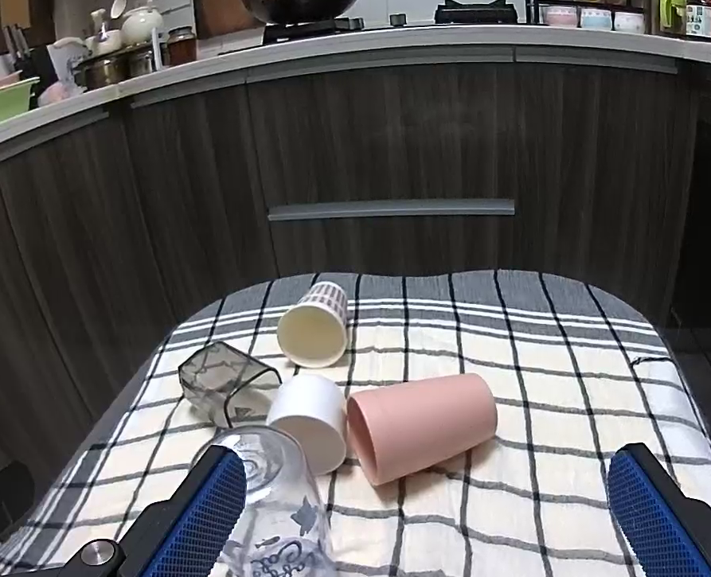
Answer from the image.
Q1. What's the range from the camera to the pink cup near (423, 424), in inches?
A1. 13.8

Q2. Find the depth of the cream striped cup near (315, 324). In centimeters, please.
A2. 50.7

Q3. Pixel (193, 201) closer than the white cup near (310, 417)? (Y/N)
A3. N

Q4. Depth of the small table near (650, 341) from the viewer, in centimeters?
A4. 47.5

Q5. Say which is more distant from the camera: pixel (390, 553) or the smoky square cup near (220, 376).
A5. smoky square cup near (220, 376)

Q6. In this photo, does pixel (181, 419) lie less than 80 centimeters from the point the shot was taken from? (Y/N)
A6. Y

